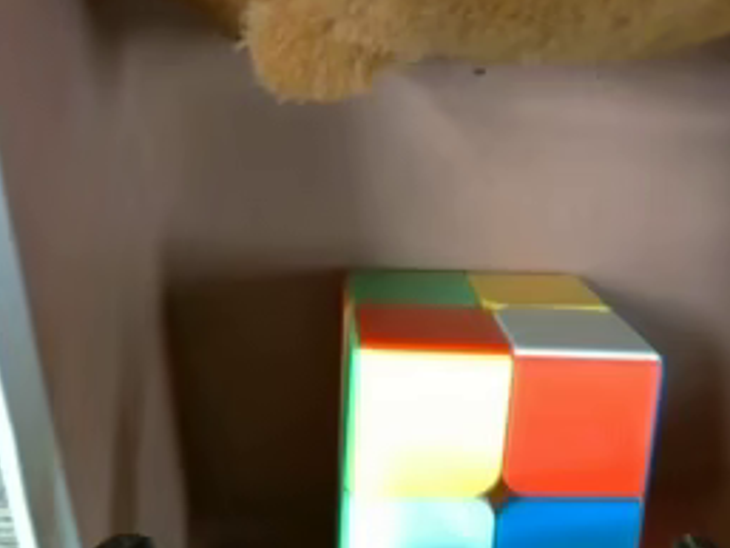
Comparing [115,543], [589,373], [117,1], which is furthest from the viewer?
[117,1]

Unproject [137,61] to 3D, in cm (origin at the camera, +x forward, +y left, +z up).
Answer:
(17.8, 4.3, 4.1)

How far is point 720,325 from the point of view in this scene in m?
0.196

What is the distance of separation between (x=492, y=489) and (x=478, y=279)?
0.050 m

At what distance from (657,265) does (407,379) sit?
0.248 ft

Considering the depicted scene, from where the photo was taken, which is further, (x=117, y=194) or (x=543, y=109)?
(x=543, y=109)

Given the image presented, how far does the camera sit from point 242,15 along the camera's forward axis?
0.121 metres

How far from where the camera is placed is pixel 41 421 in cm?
10.2

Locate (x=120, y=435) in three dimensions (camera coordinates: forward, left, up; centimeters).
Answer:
(13.7, 3.5, -2.4)

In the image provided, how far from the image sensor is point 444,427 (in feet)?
0.479

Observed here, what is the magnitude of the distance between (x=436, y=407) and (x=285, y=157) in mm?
64

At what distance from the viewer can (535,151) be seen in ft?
0.607

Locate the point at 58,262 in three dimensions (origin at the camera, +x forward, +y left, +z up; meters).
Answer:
(0.114, 0.037, 0.001)

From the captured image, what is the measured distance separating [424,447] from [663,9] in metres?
0.075

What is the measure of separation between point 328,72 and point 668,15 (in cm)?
4.5

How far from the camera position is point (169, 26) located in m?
0.176

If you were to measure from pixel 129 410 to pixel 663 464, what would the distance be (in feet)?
0.395

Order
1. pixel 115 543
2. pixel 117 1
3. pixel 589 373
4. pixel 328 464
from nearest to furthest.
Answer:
pixel 115 543
pixel 589 373
pixel 117 1
pixel 328 464

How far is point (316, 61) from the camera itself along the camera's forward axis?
0.399ft

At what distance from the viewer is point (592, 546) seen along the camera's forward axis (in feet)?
0.499

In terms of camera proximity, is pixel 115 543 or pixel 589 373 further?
pixel 589 373

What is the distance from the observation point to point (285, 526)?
0.203 meters
